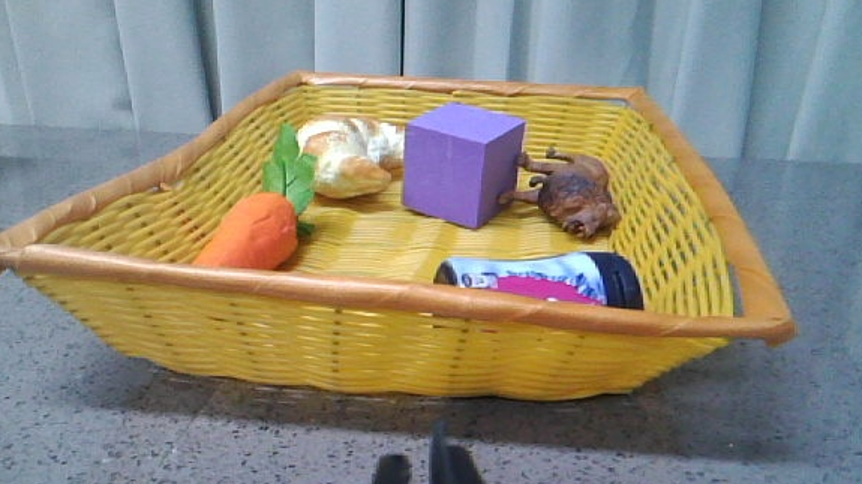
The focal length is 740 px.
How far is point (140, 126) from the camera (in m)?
0.78
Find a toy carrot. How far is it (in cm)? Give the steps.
Pixel: (255, 237)
Endpoints: (245, 196), (301, 233)
Apparent span = √((301 - 245)² + (233 - 196)²) = 67 px
Physical span ≈ 3.7 cm
Depth = focal length · physical span / apparent span = 740 · 3.7 / 67 = 40.9 cm
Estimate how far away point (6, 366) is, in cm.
33.1
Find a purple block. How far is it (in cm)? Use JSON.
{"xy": [462, 147], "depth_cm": 46.2}
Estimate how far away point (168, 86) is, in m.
0.76
